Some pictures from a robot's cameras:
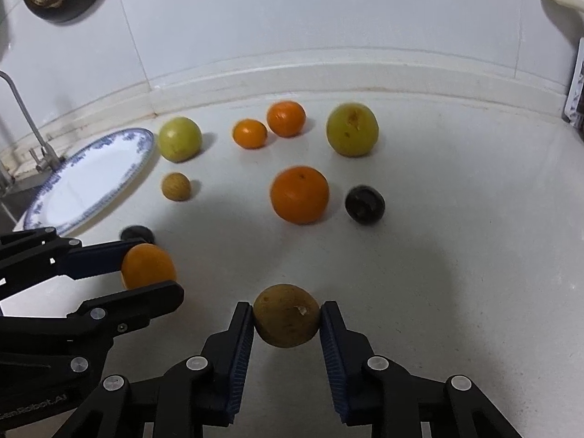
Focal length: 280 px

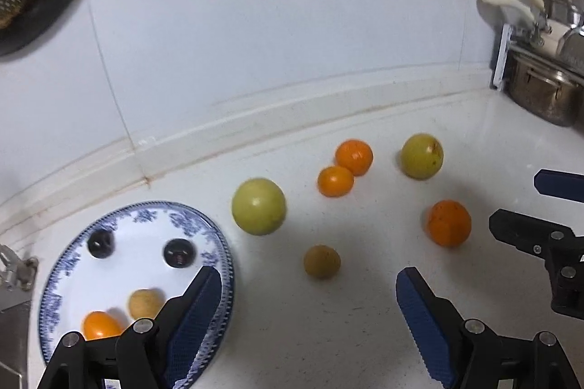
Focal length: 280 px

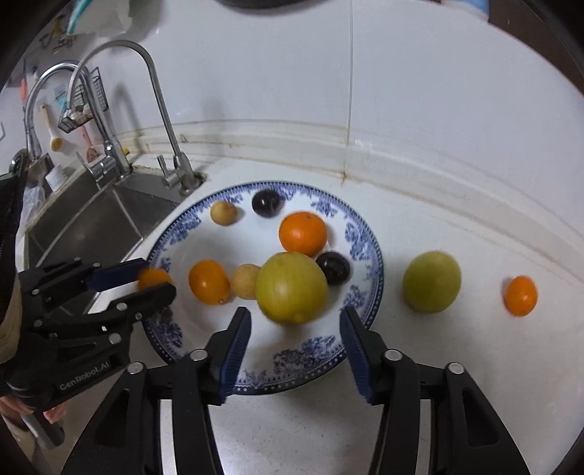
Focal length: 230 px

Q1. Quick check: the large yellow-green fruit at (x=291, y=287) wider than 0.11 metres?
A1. nope

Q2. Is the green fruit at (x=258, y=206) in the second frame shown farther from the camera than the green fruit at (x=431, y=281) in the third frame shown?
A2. yep

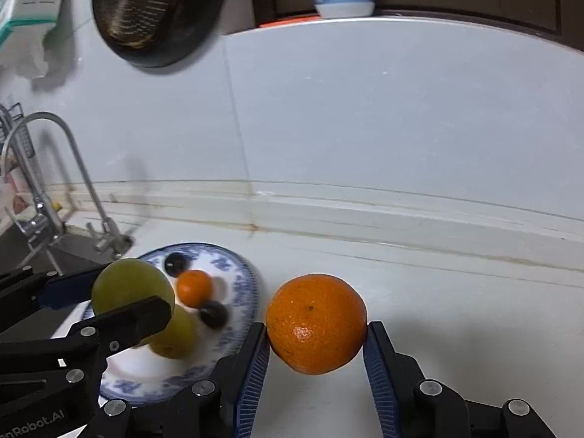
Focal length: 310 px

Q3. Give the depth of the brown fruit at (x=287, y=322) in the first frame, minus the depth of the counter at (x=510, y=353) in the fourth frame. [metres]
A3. -0.115 metres

